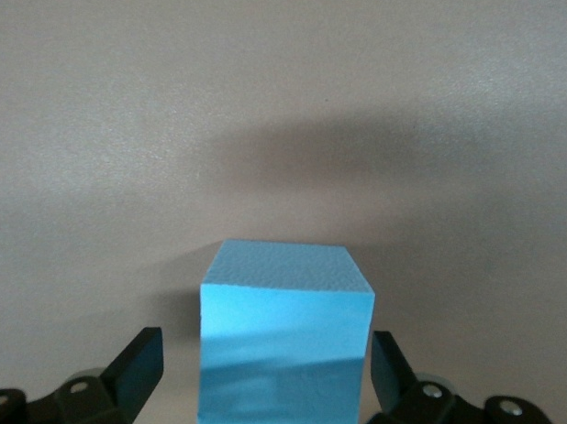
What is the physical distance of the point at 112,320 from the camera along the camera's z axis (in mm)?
181

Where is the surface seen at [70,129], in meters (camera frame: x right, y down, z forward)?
(-0.099, -0.038, 0.167)

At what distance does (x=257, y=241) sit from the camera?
0.577 ft

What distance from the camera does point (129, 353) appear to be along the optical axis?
0.414 feet

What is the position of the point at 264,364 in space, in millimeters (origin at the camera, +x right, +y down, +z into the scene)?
(-6, 50, 116)

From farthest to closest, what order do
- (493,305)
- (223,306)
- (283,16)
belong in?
1. (493,305)
2. (283,16)
3. (223,306)

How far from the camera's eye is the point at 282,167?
0.560 feet

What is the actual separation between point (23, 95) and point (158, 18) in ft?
0.234

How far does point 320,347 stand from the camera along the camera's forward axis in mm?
115

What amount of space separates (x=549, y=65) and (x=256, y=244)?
0.162m

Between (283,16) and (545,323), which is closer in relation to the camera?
(283,16)

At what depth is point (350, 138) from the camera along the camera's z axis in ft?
0.555

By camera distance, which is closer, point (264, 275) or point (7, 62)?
point (264, 275)

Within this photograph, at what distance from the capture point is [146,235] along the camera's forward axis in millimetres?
175

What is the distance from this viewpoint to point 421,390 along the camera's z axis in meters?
0.104

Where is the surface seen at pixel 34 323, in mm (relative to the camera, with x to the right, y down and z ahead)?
(-127, 57, 181)

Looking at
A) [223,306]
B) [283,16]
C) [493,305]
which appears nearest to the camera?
[223,306]

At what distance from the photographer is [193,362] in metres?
0.185

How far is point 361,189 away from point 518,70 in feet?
0.304

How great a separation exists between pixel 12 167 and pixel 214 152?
9.5 centimetres

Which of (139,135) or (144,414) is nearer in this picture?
(139,135)

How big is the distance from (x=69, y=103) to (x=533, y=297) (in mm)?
250

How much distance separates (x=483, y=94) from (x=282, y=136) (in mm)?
98
